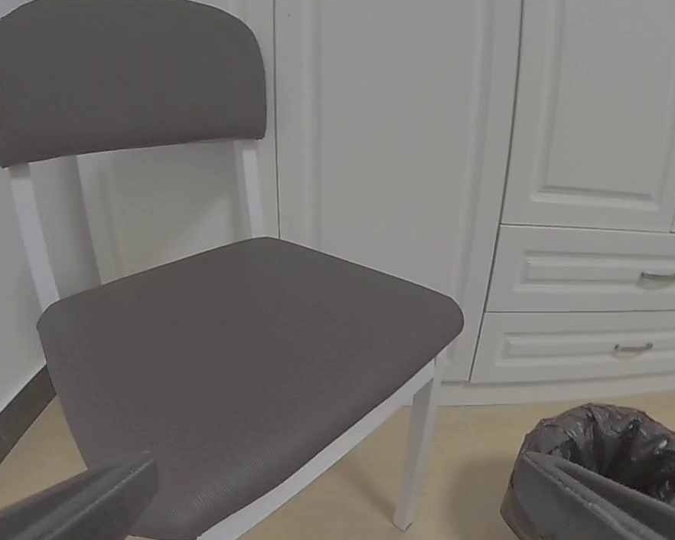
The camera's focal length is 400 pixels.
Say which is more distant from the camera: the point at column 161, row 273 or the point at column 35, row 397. The point at column 35, row 397
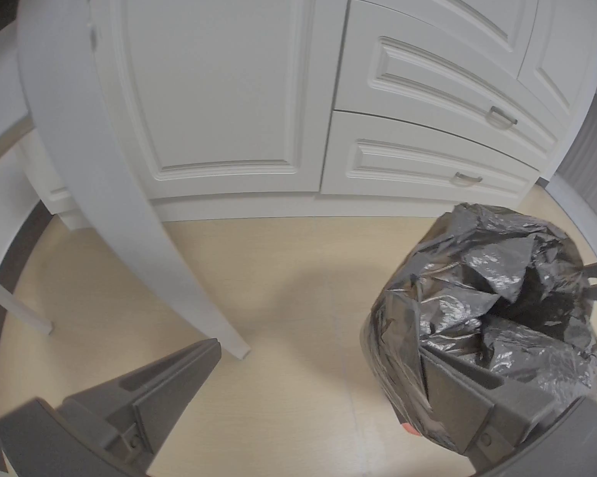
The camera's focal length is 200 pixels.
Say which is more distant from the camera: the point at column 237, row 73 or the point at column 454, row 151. The point at column 454, row 151
